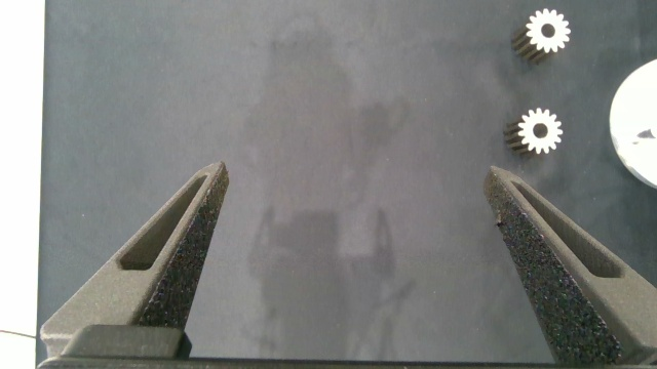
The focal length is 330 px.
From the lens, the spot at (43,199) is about 304 mm away.
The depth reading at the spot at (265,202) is 314 mm.
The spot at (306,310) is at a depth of 310 mm.
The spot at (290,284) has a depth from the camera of 311 mm.
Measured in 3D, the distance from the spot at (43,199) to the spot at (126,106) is 114 mm.
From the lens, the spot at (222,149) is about 315 mm away.
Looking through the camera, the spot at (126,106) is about 312 mm away.
